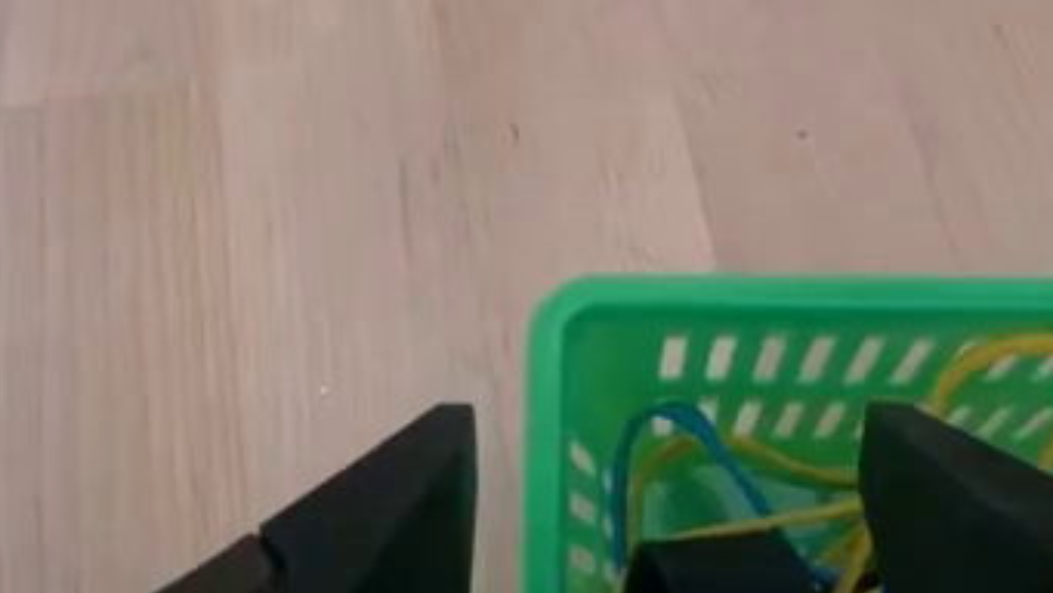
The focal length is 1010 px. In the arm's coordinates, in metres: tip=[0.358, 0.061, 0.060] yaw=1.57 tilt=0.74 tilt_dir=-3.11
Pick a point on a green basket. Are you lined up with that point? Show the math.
Green basket: at (594, 347)
Spot straight below the gripper: (665, 537)
Gap right in the image ≈ -0.011 m
Gap up in the image ≈ 0.020 m
Image right, in the arm's axes = (cos(yaw), sin(yaw)) = (cos(1.57), sin(1.57)) = (0.001, 1.000)
Image up, in the arm's axes = (-sin(yaw), cos(yaw)) = (-1.000, 0.001)
Move = gap right × image right + gap up × image up = -0.011 × (0.001, 1.000) + 0.020 × (-1.000, 0.001) = (-0.020, -0.011) m
Target = tip + move = (0.358, 0.061) + (-0.020, -0.011) = (0.338, 0.050) m
Distance to move = √((-0.020)² + (-0.011)²) = 0.023 m
Lined up (within 0.02 m)? 0.023 ≥ 0.02, so no
